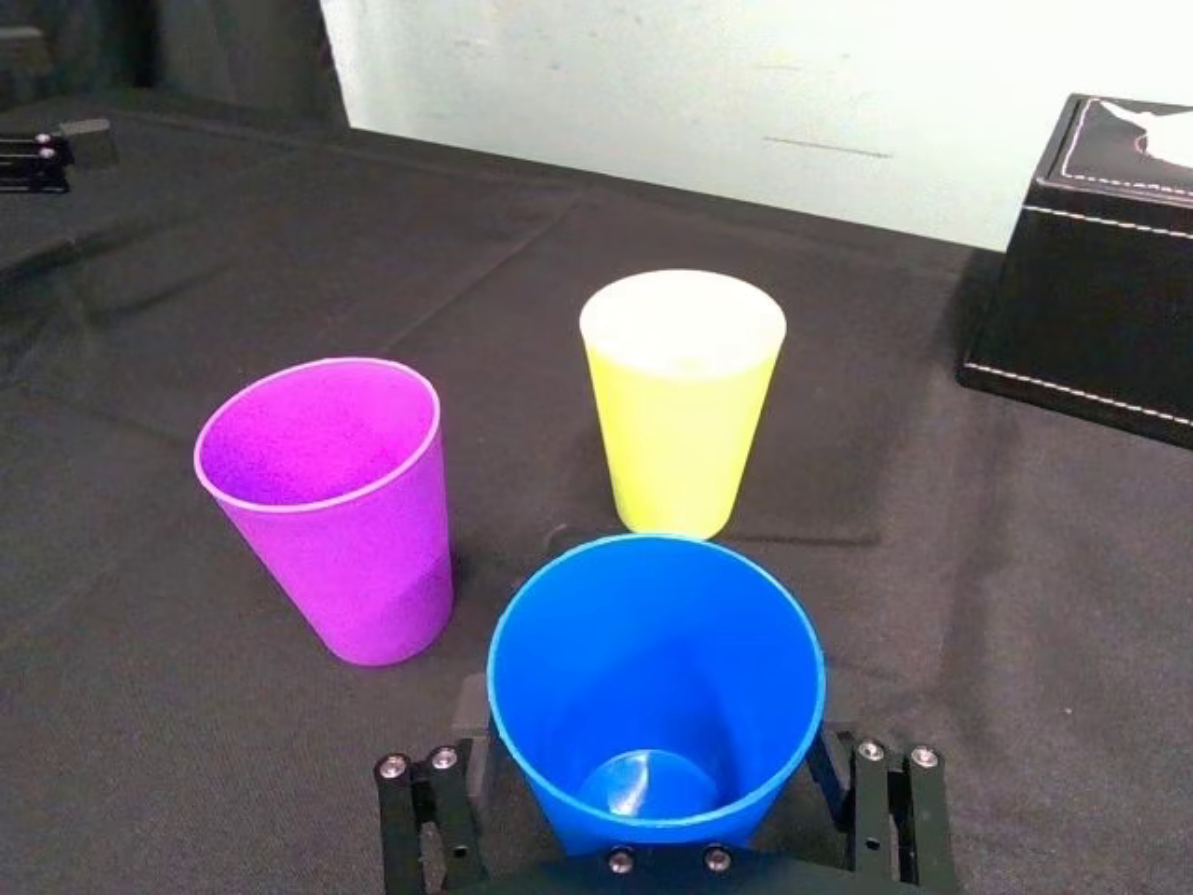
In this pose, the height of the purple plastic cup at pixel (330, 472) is 8.3 cm.
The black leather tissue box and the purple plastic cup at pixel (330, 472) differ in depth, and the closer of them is the purple plastic cup.
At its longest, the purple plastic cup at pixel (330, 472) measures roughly 9.1 cm.
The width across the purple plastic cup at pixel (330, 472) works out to 5.7 cm.
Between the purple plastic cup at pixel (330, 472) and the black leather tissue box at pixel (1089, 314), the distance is 29.3 cm.
